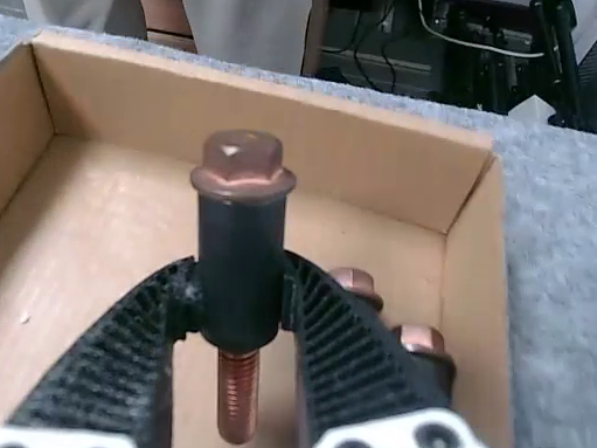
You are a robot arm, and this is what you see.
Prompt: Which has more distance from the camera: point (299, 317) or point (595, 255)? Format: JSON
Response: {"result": "point (595, 255)"}

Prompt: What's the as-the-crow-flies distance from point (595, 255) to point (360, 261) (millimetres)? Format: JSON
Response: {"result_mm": 76}

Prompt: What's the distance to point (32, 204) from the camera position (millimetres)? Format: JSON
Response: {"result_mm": 182}

